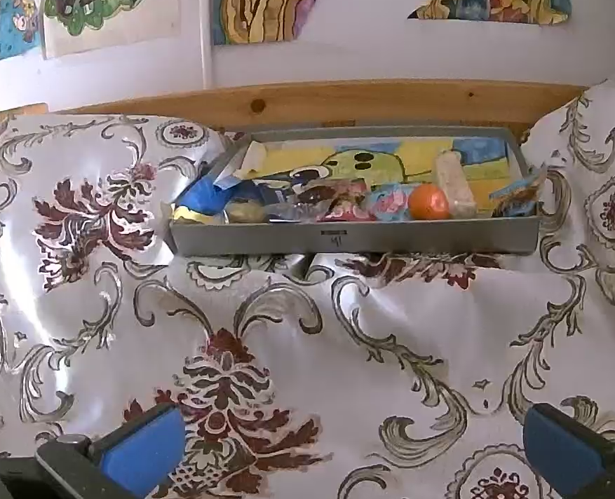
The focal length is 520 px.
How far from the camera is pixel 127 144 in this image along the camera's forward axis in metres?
0.598

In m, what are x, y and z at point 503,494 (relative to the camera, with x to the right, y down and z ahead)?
(0.109, 0.139, 0.260)

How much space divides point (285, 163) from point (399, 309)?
0.345 meters

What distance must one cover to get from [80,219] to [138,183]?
7.8 centimetres

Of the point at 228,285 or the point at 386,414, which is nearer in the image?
the point at 386,414

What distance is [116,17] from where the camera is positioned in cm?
74.7

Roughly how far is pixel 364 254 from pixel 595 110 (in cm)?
31.4

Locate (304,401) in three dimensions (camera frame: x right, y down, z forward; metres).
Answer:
(-0.003, 0.112, 0.376)

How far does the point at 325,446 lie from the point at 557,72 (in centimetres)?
62.5

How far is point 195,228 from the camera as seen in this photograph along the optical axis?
504 millimetres

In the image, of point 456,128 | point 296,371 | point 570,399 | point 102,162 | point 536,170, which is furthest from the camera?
point 456,128

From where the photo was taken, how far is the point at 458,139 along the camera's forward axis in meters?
0.645

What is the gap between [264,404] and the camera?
0.379m

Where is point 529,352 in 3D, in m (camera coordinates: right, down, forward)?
(0.165, 0.075, 0.360)

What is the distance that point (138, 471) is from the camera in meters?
0.097

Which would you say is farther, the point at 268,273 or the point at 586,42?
the point at 586,42

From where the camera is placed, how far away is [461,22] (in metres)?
0.675

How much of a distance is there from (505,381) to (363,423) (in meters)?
0.109

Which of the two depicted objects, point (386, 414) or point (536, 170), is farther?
point (536, 170)

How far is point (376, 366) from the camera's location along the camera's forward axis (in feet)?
1.267

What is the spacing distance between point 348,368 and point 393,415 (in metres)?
0.053

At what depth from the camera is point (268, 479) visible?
30.6cm

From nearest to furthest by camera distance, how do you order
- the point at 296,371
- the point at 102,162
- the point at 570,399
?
the point at 570,399 → the point at 296,371 → the point at 102,162
